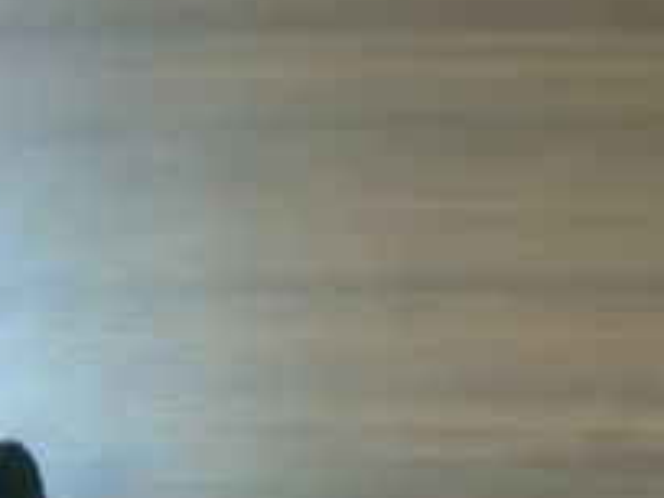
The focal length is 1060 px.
I want to know how far the surface at (398, 294) is from the camera. Answer in mm. -> 370
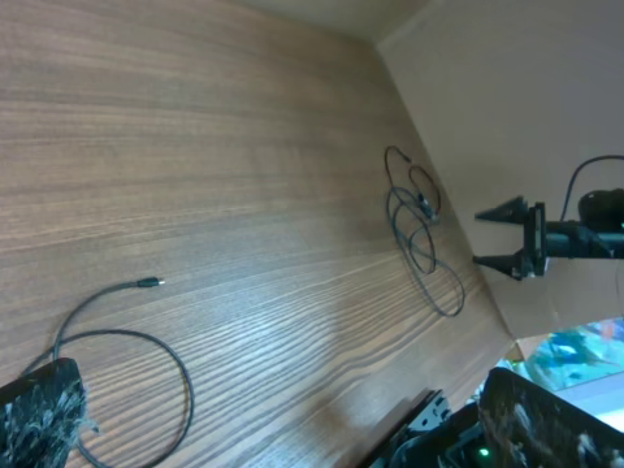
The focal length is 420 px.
I want to know how far the surface at (271, 337) is from the camera. Answer in mm. -> 512
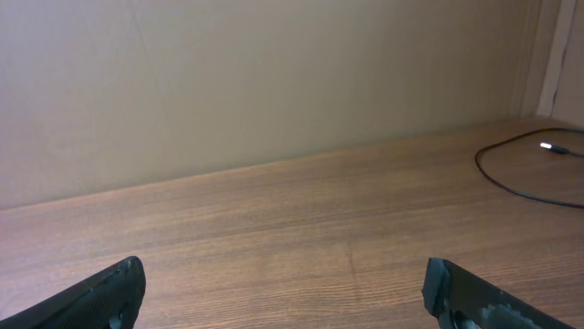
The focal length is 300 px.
I want to know how far the surface at (318, 293) is from the camera. Answer in mm. -> 313
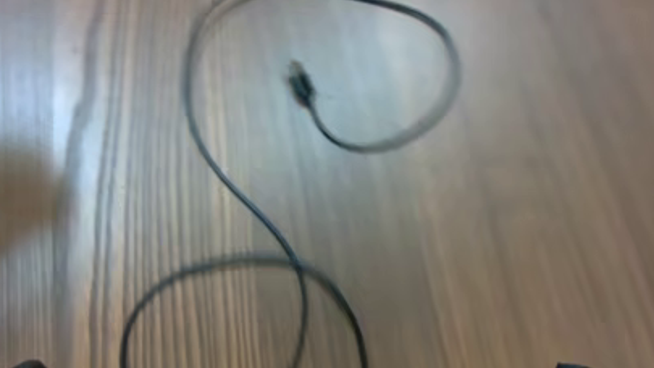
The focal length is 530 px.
I want to know how far the surface at (427, 52) is from the camera. Answer in mm. -> 436
